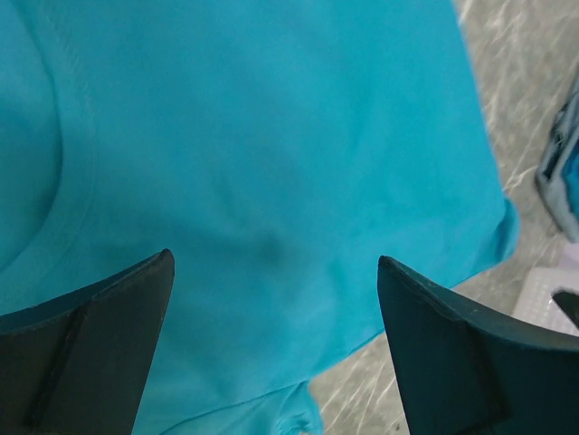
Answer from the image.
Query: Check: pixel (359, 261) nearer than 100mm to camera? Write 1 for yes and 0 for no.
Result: 0
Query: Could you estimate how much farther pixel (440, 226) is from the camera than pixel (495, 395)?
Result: Roughly 292mm.
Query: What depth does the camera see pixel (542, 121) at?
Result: Roughly 479mm.
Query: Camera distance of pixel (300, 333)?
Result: Roughly 255mm.
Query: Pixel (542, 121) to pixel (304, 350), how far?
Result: Roughly 463mm.
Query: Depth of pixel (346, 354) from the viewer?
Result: Roughly 293mm.
